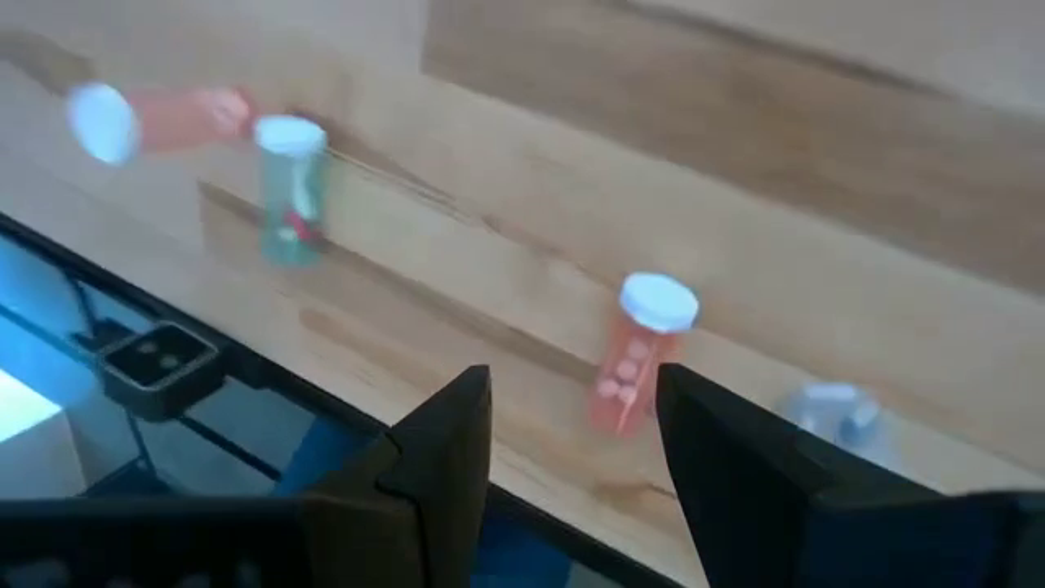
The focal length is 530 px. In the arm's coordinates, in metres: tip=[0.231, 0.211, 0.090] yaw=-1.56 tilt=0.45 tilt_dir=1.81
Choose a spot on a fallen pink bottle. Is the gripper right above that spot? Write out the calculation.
Fallen pink bottle: pixel (183, 120)
Spot straight below the gripper: (681, 235)
Gap right in the picture ≈ -0.193 m
Gap up in the picture ≈ 0.035 m
Picture right, in the arm's axes = (cos(yaw), sin(yaw)) = (cos(-1.56), sin(-1.56)) = (0.011, -1.000)
Picture up, in the arm's axes = (-sin(yaw), cos(yaw)) = (1.000, 0.011)
Move = gap right × picture right + gap up × picture up = -0.193 × (0.011, -1.000) + 0.035 × (1.000, 0.011) = (0.033, 0.193) m
New position = tip + move = (0.231, 0.211) + (0.033, 0.193) = (0.264, 0.404) m
Length of the move = √(0.033² + 0.193²) = 0.196 m
Lined up (within 0.02 m)? 0.196 ≥ 0.02, so no
